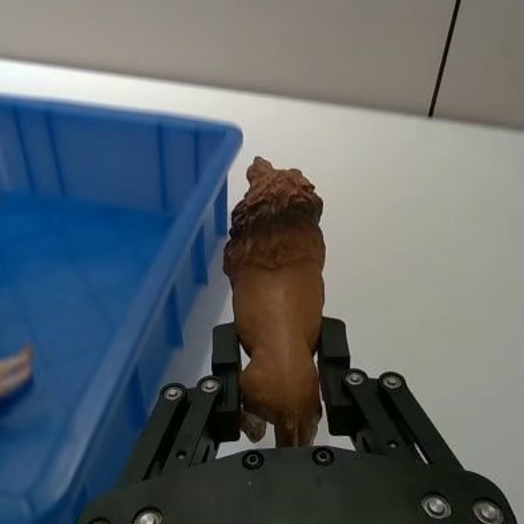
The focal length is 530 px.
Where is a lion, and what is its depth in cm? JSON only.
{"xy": [271, 263], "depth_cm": 16.7}
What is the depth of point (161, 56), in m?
0.548
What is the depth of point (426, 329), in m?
0.297
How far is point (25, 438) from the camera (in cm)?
22.7
